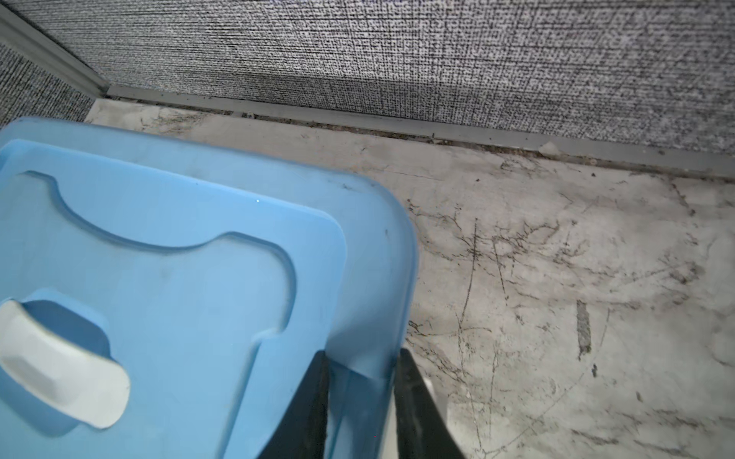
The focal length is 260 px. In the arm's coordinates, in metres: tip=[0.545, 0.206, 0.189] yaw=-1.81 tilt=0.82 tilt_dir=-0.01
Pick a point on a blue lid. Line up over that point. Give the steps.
Blue lid: pixel (205, 262)
Going straight down, the gripper lands at: (353, 367)
Gap right in the image ~ -0.074 m
Gap up in the image ~ 0.040 m
Image right, in the arm's axes = (cos(yaw), sin(yaw)) = (cos(-1.81), sin(-1.81)) = (-0.237, -0.972)
Image up, in the arm's axes = (-sin(yaw), cos(yaw)) = (0.972, -0.237)
Move = gap right * image right + gap up * image up = -0.074 * (-0.237, -0.972) + 0.040 * (0.972, -0.237) = (0.056, 0.062) m
Target = tip + move = (0.545, 0.206) + (0.056, 0.062) = (0.601, 0.268) m
Length of the move = sqrt(0.056**2 + 0.062**2) = 0.084 m
Lined up before the move (within 0.02 m)? 0.084 >= 0.02, so no
